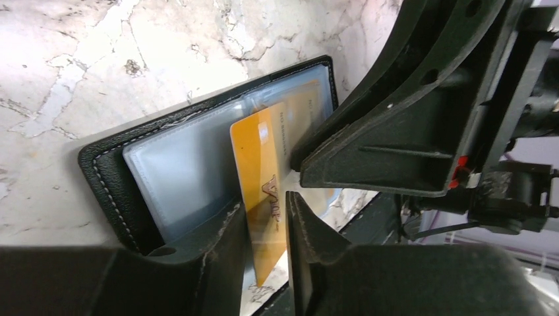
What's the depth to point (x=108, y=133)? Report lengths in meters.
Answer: 0.100 meters
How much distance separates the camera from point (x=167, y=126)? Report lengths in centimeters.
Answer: 11.4 centimeters
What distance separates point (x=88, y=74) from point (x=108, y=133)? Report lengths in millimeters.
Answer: 20 millimeters
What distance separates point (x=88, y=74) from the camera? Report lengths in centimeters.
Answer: 9.3 centimeters
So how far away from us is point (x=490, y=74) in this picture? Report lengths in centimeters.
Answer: 13.1 centimeters
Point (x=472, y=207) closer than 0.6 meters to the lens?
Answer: Yes
